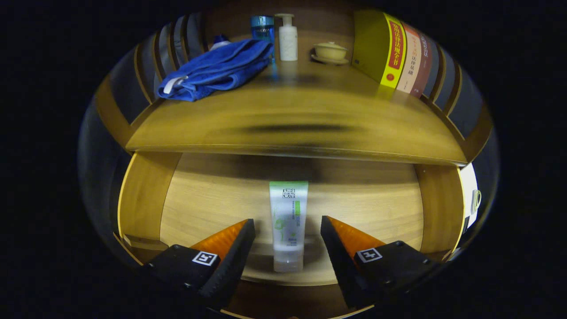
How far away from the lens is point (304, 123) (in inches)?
4.92

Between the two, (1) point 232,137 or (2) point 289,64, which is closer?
(1) point 232,137

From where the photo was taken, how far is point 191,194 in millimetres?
213

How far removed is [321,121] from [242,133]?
72mm

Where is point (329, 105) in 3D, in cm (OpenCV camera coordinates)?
(4.6, -7.5, 14.2)

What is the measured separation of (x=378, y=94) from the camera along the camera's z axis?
167 mm

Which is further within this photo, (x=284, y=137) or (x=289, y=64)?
(x=289, y=64)

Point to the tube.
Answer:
[289,223]

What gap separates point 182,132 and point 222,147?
0.071 metres

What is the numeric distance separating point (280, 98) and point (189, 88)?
6.63 inches

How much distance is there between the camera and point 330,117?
0.130m

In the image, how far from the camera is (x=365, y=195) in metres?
0.203

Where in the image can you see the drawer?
(146, 199)

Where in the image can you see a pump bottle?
(288,37)

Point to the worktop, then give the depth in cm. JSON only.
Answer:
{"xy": [288, 119], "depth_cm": 12.9}

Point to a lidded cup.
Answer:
(329, 51)

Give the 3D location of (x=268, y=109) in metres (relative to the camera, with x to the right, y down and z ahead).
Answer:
(-0.020, -0.067, 0.141)

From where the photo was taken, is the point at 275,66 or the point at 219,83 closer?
the point at 219,83

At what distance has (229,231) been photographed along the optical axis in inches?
4.52

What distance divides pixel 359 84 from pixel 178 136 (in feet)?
0.913

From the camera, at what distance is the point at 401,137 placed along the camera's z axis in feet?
0.373

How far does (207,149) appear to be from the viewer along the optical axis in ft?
0.396

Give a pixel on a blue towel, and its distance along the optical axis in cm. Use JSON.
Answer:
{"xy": [217, 68], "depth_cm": 15.5}
